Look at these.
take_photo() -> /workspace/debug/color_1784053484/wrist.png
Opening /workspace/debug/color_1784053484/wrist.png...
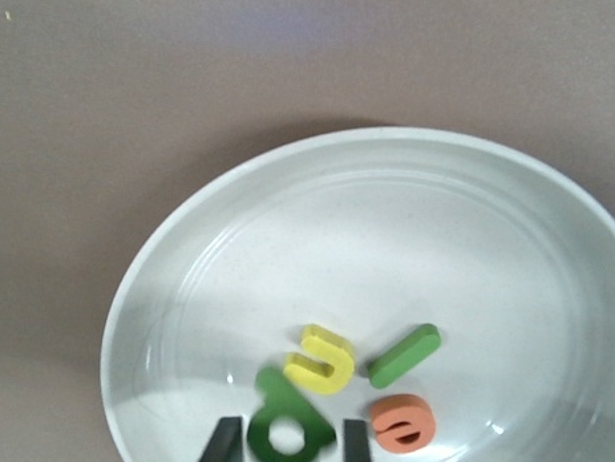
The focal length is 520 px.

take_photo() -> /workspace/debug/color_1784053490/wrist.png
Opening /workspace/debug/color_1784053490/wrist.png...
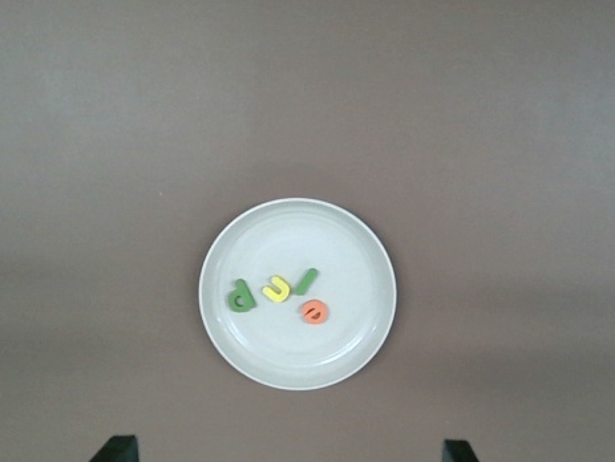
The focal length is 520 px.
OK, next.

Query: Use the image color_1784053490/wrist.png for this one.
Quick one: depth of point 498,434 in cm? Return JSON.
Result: {"value_cm": 54.4}
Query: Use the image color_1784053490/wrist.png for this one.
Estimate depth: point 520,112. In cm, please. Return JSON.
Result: {"value_cm": 50.9}
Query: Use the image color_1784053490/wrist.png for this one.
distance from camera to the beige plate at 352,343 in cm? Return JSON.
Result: {"value_cm": 53.4}
